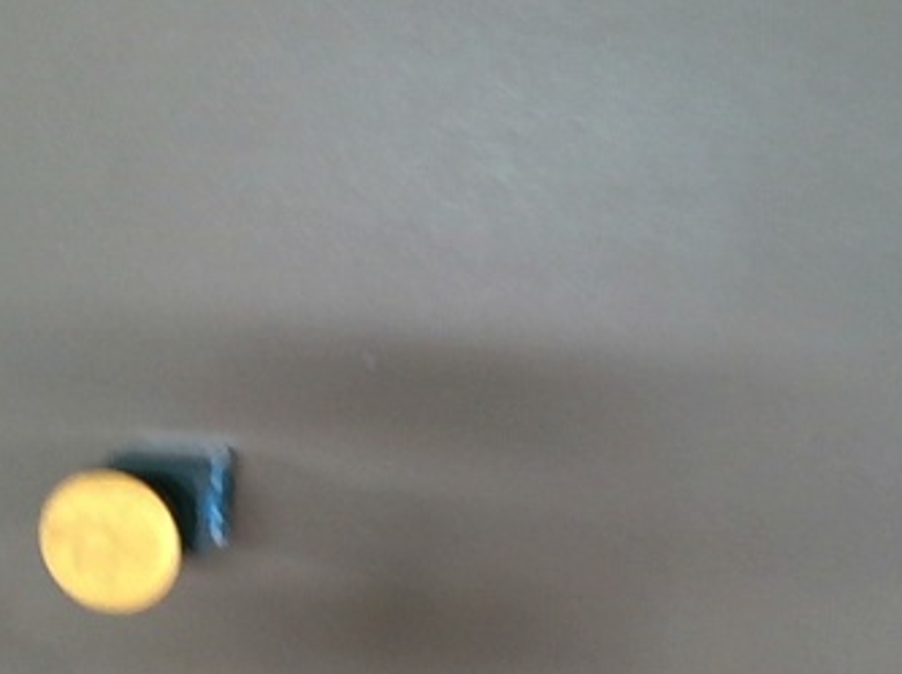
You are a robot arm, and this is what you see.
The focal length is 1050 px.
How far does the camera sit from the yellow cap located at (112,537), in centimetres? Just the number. 28.7
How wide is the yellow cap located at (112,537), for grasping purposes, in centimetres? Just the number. 3.9
